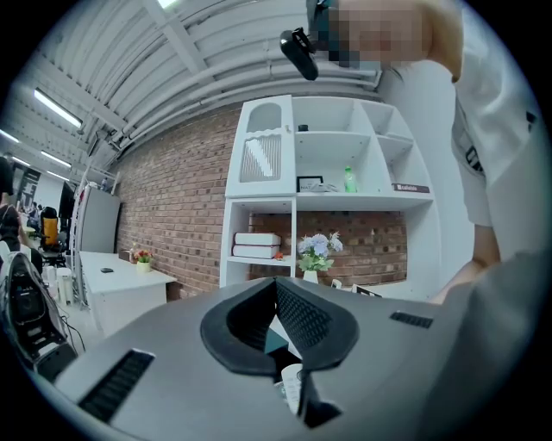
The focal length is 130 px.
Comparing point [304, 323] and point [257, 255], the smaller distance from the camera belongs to point [304, 323].
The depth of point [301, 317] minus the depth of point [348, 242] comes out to -24.9 inches.
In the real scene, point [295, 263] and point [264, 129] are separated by 24.8 inches, point to point.
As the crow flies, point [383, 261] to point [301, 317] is 35.0 inches.
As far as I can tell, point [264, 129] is 22.9 inches from the camera.
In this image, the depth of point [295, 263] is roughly 17.7 inches.
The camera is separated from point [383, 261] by 24.8 inches.
